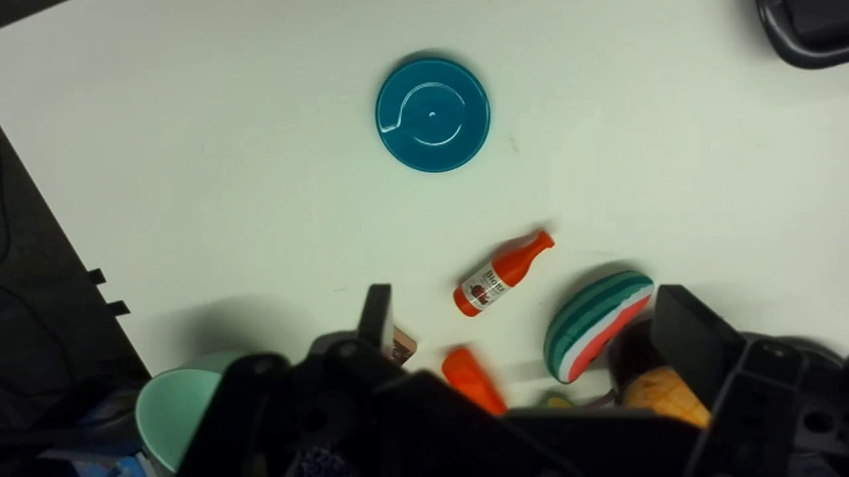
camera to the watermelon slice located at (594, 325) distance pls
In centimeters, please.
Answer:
approx. 45.0 cm
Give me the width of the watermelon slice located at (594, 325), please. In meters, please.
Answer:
approx. 0.052 m
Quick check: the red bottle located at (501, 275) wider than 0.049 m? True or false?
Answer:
false
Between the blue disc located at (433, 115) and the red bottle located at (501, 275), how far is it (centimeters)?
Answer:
approx. 15.8 cm
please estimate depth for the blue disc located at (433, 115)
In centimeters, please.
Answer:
approx. 42.8 cm
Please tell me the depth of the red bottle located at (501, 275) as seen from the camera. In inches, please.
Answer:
approx. 17.8 in
